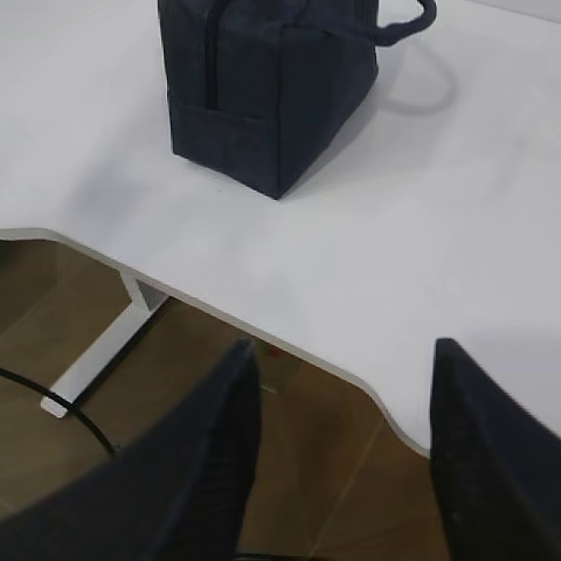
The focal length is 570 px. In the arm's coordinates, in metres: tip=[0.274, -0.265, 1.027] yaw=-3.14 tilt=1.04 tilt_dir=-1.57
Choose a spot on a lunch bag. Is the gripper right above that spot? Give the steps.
Lunch bag: at (262, 88)
Going straight down, the gripper lands: below the image
Error right in the image ≈ -0.056 m
Error up in the image ≈ 0.330 m
Image right, in the arm's axes = (cos(yaw), sin(yaw)) = (cos(-3.14), sin(-3.14)) = (-1.000, -0.002)
Image up, in the arm's axes = (-sin(yaw), cos(yaw)) = (0.002, -1.000)
Move = error right × image right + error up × image up = -0.056 × (-1.000, -0.002) + 0.330 × (0.002, -1.000) = (0.057, -0.330) m
Target = tip + move = (0.274, -0.265) + (0.057, -0.330) = (0.331, -0.595) m
Distance to move = √(0.057² + (-0.330)²) = 0.335 m
Lined up (within 0.02 m)? 0.335 ≥ 0.02, so no
